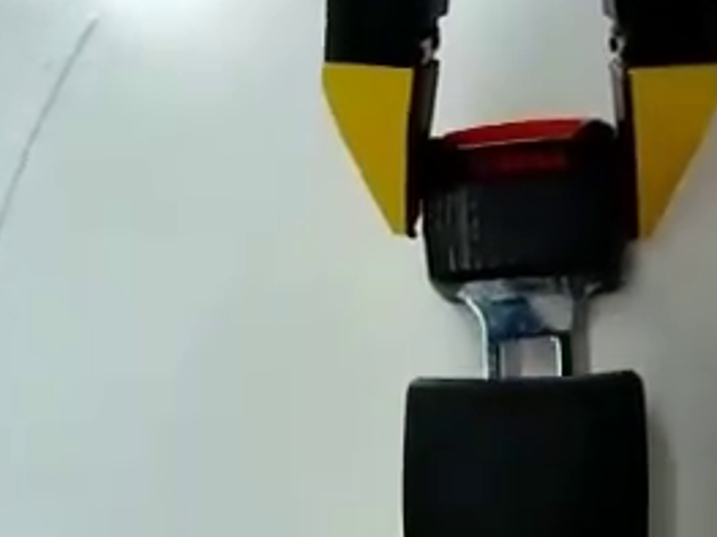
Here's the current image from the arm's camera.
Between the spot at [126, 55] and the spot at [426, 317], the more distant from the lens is the spot at [126, 55].
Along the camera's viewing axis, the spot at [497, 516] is 4 in out.
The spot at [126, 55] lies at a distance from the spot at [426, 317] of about 10 in.
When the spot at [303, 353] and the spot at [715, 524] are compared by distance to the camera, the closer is the spot at [715, 524].
